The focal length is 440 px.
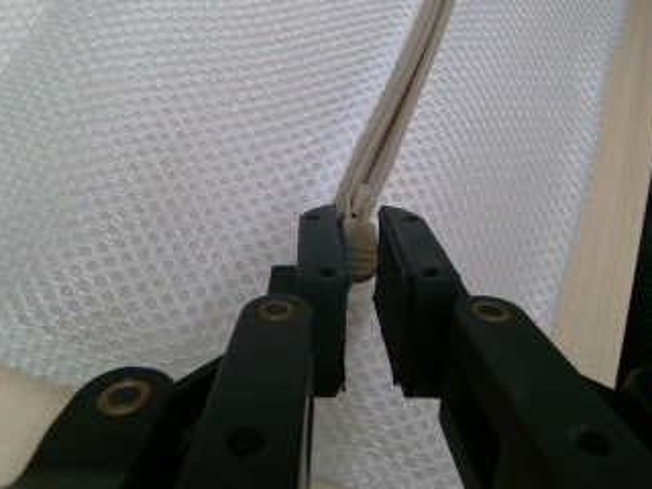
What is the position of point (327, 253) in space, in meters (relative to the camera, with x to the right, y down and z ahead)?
(0.000, 0.002, 0.088)

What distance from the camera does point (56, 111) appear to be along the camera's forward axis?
13.5cm

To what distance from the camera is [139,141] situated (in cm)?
13.7

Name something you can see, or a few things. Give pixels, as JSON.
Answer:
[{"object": "mesh bag", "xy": [119, 174]}]

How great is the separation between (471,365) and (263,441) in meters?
0.033

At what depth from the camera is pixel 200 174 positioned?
13.9 cm

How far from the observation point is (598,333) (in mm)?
157

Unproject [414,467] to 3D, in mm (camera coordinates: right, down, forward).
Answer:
(27, 67, 132)

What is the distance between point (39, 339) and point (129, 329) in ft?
0.076

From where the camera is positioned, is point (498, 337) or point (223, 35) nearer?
point (498, 337)

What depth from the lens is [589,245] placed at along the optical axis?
0.165 metres

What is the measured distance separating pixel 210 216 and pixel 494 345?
0.097m

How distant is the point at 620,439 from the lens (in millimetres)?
48

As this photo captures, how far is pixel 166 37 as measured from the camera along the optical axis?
0.147m

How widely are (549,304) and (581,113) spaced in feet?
0.277

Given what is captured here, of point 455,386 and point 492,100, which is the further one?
point 492,100

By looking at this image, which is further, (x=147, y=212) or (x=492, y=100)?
(x=492, y=100)

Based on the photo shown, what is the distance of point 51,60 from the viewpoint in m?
0.139
